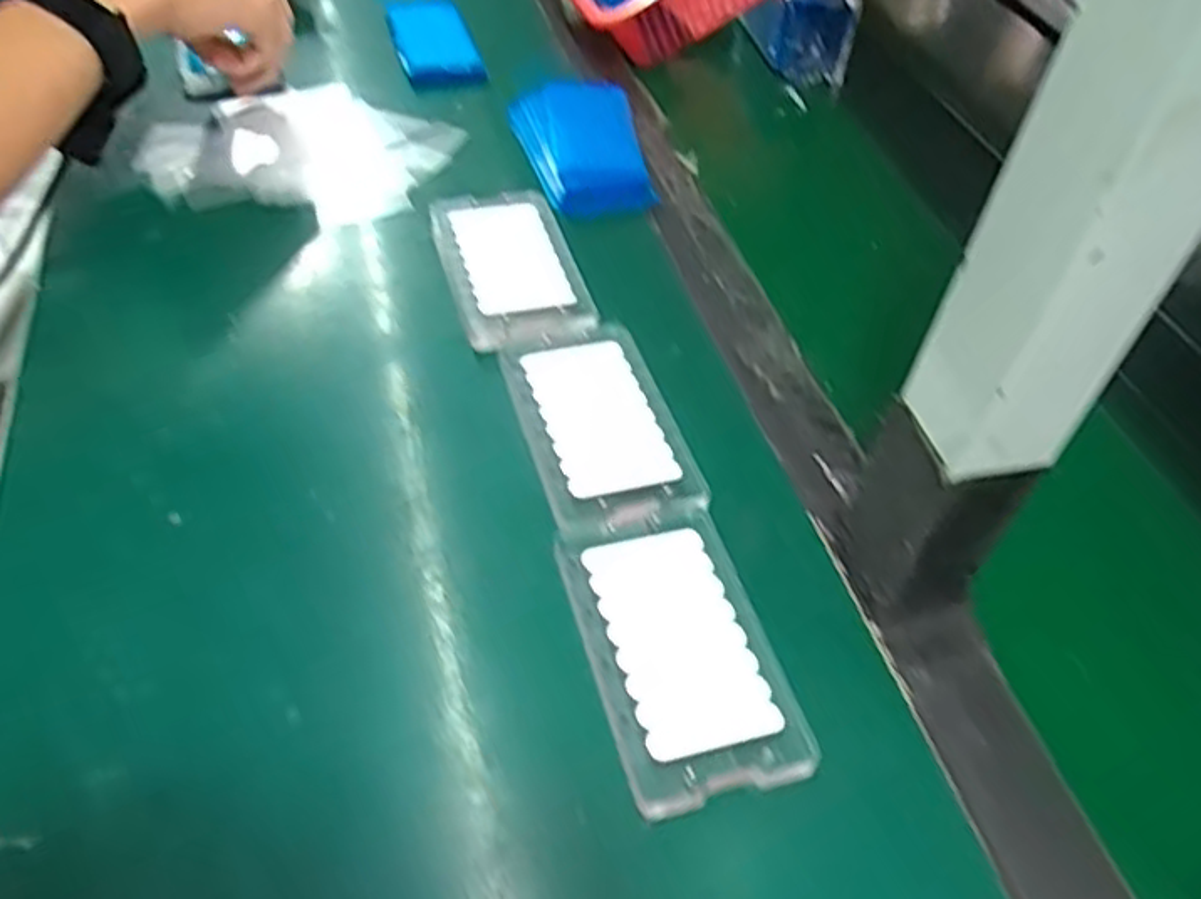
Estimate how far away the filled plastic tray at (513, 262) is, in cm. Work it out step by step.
Endpoints: (470, 197), (522, 341)
Real size ≈ 8.7 cm
Size in pixels = √((522 − 470)² + (341 − 197)²) = 153 px
Focal length ≈ 960 px
Depth = focal length × real size / size in pixels = 960 × 8.7 / 153 = 54.6 cm
